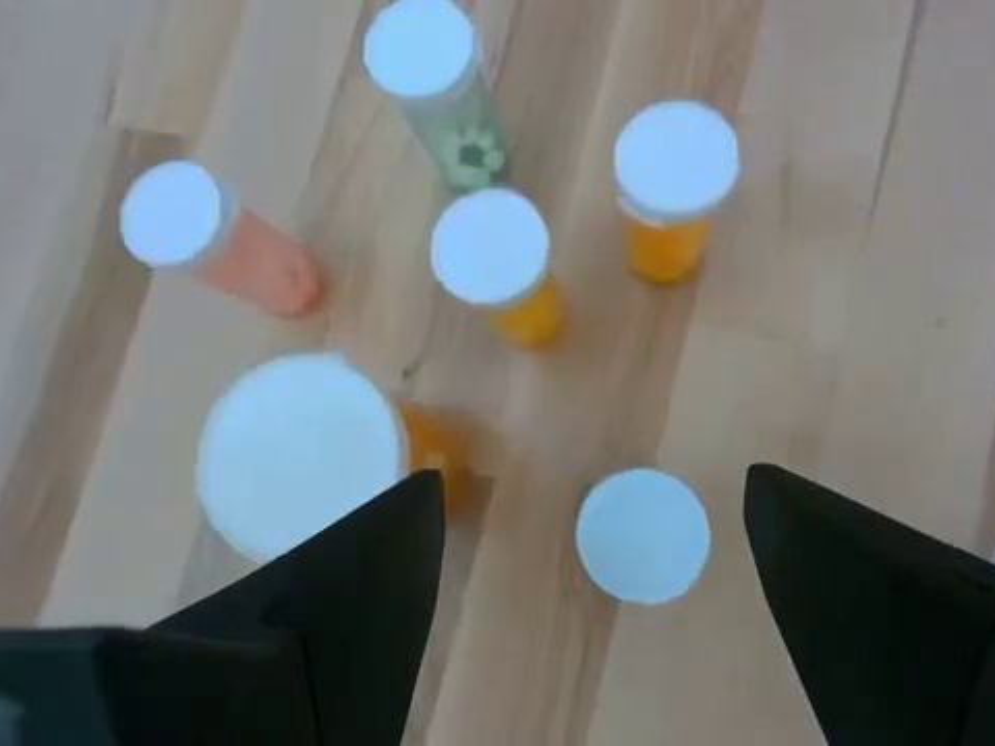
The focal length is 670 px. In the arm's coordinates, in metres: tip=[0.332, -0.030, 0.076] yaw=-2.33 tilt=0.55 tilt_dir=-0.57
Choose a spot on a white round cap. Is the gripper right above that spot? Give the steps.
White round cap: pixel (643, 529)
Spot straight below the gripper: (594, 499)
Gap right in the image ~ 0.010 m
Gap up in the image ~ -0.006 m
Image right, in the arm's axes = (cos(yaw), sin(yaw)) = (cos(-2.33), sin(-2.33)) = (-0.688, -0.725)
Image up, in the arm's axes = (-sin(yaw), cos(yaw)) = (0.725, -0.688)
Move = gap right * image right + gap up * image up = 0.010 * (-0.688, -0.725) + (-0.006) * (0.725, -0.688) = (-0.011, -0.003) m
New position = tip + move = (0.332, -0.030) + (-0.011, -0.003) = (0.321, -0.033) m
Length of the move = sqrt((-0.011)**2 + (-0.003)**2) = 0.011 m
Lined up (within 0.02 m)? 0.011 < 0.02, so yes
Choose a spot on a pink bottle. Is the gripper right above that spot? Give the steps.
Pink bottle: pixel (193, 231)
Spot straight below the gripper: (594, 499)
Gap right in the image ~ -0.092 m
Gap up in the image ~ 0.063 m
Image right, in the arm's axes = (cos(yaw), sin(yaw)) = (cos(-2.33), sin(-2.33)) = (-0.688, -0.725)
Image up, in the arm's axes = (-sin(yaw), cos(yaw)) = (0.725, -0.688)
Move = gap right * image right + gap up * image up = -0.092 * (-0.688, -0.725) + 0.063 * (0.725, -0.688) = (0.109, 0.023) m
New position = tip + move = (0.332, -0.030) + (0.109, 0.023) = (0.441, -0.007) m
Length of the move = sqrt(0.109**2 + 0.023**2) = 0.111 m
Lined up (within 0.02 m)? 0.111 >= 0.02, so no
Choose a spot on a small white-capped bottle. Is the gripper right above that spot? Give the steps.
Small white-capped bottle: pixel (423, 48)
Spot straight below the gripper: (594, 499)
Gap right in the image ~ -0.037 m
Gap up in the image ~ 0.103 m
Image right, in the arm's axes = (cos(yaw), sin(yaw)) = (cos(-2.33), sin(-2.33)) = (-0.688, -0.725)
Image up, in the arm's axes = (-sin(yaw), cos(yaw)) = (0.725, -0.688)
Move = gap right * image right + gap up * image up = -0.037 * (-0.688, -0.725) + 0.103 * (0.725, -0.688) = (0.100, -0.044) m
New position = tip + move = (0.332, -0.030) + (0.100, -0.044) = (0.432, -0.074) m
Length of the move = sqrt(0.100**2 + (-0.044)**2) = 0.109 m
Lined up (within 0.02 m)? 0.109 >= 0.02, so no
